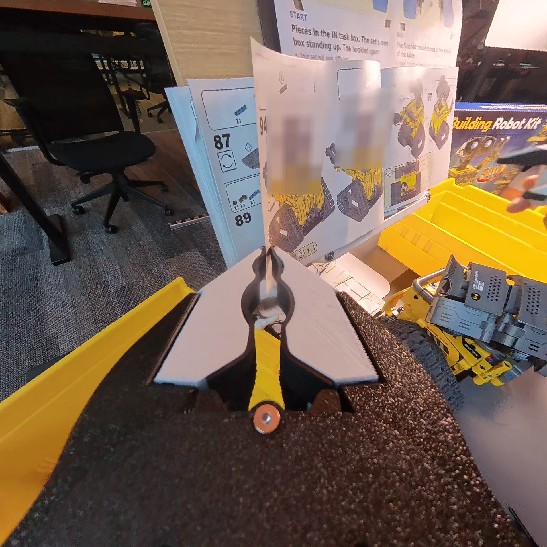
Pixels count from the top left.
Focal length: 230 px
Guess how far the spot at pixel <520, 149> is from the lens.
around 0.472m
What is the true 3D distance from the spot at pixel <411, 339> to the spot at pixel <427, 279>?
around 0.071m
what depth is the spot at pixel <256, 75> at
around 0.112m
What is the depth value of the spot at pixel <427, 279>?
around 0.261m
